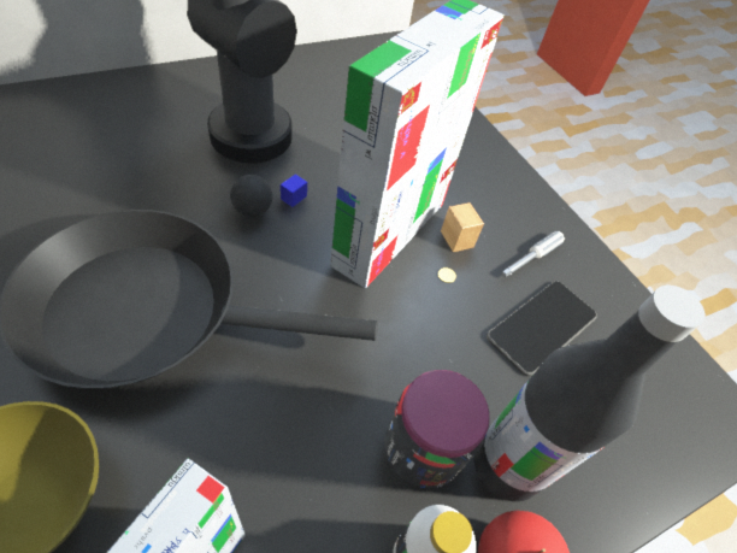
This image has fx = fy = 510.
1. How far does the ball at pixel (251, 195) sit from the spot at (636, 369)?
Going straight from the spot at (636, 369) to the ball at pixel (251, 195) covers 49.6 centimetres.
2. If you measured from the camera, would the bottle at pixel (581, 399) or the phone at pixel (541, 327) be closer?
Looking at the bottle at pixel (581, 399) and the phone at pixel (541, 327), what sits nearer the lens is the bottle.
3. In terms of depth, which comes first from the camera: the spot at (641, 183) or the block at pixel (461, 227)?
Between the block at pixel (461, 227) and the spot at (641, 183), the nearer to the camera turns out to be the block at pixel (461, 227).
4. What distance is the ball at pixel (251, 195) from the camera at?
The ball at pixel (251, 195) sits 66.4 centimetres from the camera.
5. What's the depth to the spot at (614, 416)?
The depth of the spot at (614, 416) is 35.9 centimetres.
